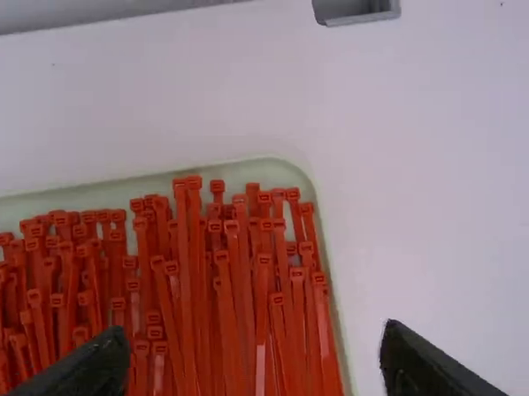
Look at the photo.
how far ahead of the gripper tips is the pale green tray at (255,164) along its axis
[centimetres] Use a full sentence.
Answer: The forward distance from the fingertips along the gripper's axis to the pale green tray at (255,164) is 15.4 cm.
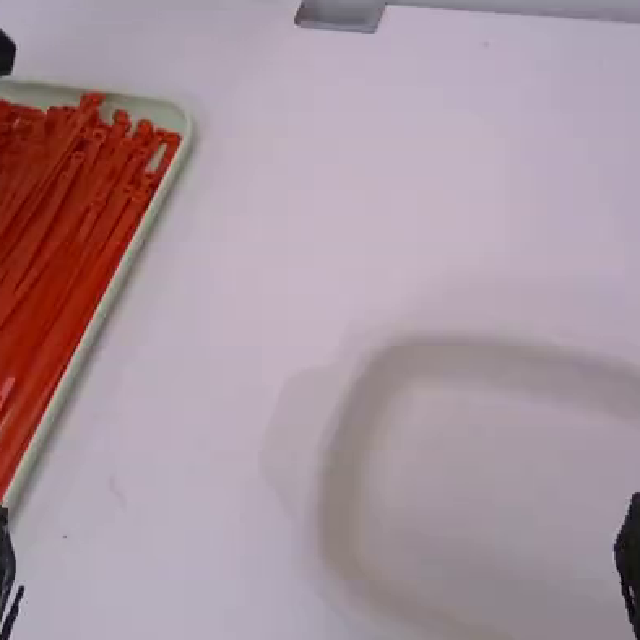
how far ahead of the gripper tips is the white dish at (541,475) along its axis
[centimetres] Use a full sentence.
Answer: The forward distance from the fingertips along the gripper's axis to the white dish at (541,475) is 16.5 cm.
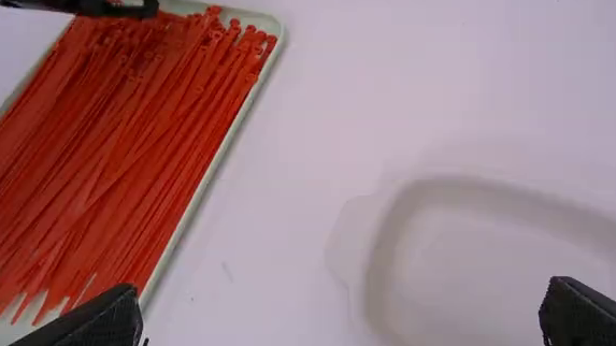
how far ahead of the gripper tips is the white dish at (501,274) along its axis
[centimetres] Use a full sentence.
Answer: The forward distance from the fingertips along the gripper's axis to the white dish at (501,274) is 15.9 cm.
